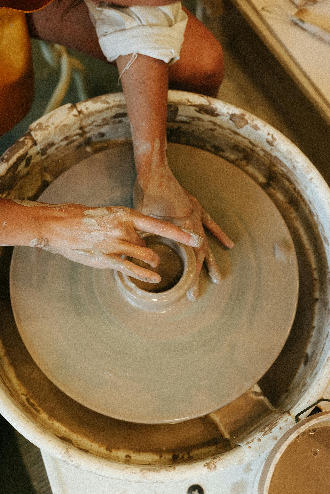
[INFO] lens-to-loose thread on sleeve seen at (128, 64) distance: 51.0 cm
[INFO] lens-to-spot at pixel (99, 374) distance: 47.3 cm
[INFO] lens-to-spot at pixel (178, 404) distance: 46.5 cm
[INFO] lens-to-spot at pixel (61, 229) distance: 45.1 cm
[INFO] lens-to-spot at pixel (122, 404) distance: 46.3 cm
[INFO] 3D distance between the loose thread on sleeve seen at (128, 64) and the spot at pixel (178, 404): 36.2 cm
